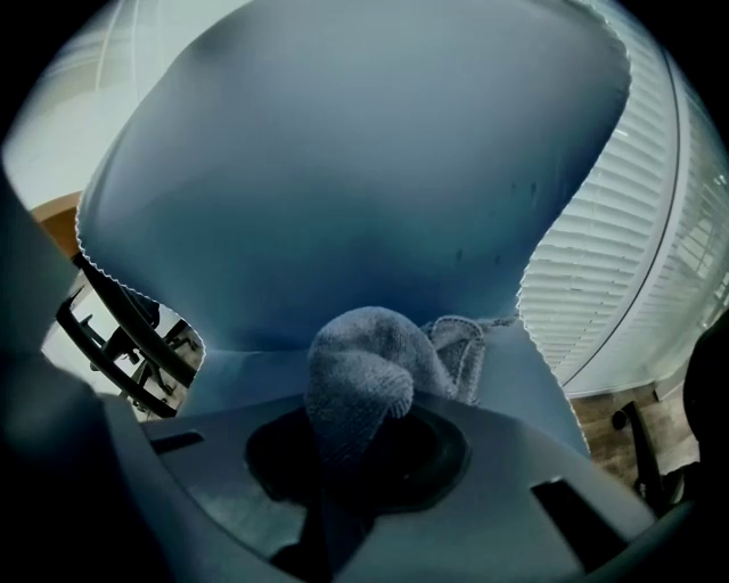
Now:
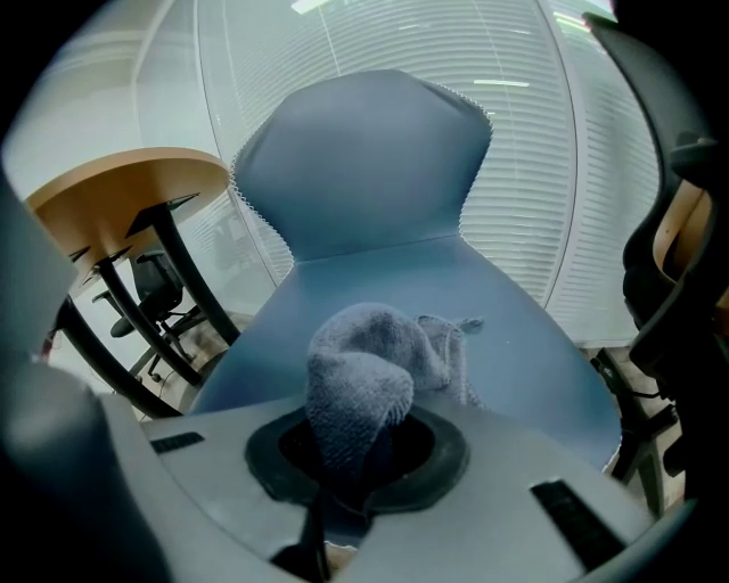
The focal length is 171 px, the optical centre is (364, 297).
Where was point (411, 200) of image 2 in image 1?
[396, 247]
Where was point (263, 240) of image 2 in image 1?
hidden
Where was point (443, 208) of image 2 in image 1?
[489, 264]
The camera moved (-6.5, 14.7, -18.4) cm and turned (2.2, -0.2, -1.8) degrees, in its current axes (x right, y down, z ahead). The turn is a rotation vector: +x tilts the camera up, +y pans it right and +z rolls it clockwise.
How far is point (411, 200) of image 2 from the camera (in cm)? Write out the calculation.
In image 1: (396, 247)
Lens distortion: too large to triangulate
Estimated depth ~ 27.4 cm
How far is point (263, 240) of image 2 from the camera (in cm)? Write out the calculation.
In image 1: hidden, so can't triangulate
Estimated depth ~ 64.0 cm
